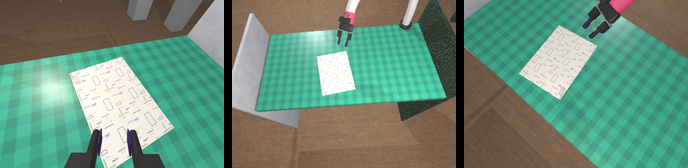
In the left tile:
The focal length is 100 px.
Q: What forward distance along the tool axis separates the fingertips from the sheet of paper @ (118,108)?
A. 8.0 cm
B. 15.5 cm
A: B
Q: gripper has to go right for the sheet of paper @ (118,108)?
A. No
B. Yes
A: B
